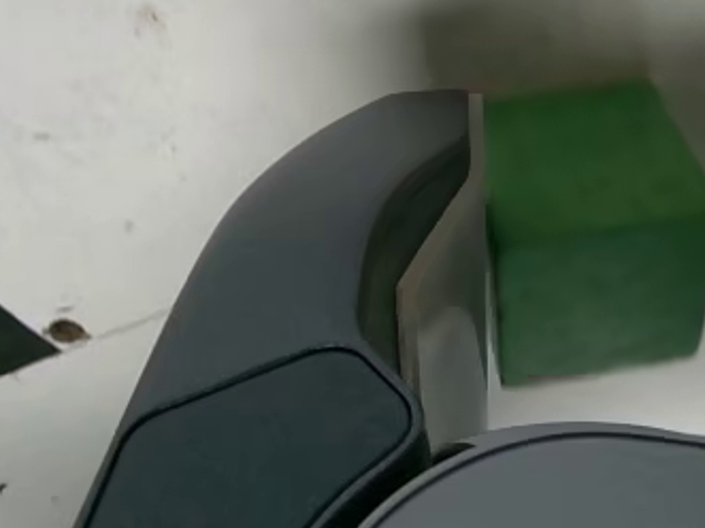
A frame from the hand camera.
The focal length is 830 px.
The distance from the camera to point column 271, row 458 is 7 cm.
The z-distance from the camera to point column 167, row 150 is 16 cm.
From point column 373, row 39 to point column 67, row 503 it is 17 cm.
The actual distance between point column 241, row 67 and point column 448, row 41 is close to 4 cm.
Between point column 67, row 503 and point column 241, row 67, the one that lies farther from the camera is point column 67, row 503.
Point column 271, row 458 and point column 69, row 309 sit about 13 cm from each other.
Point column 373, row 39 has a depth from the camera of 15 cm.
As for point column 69, row 309 and point column 448, row 41, the farther away is point column 69, row 309.
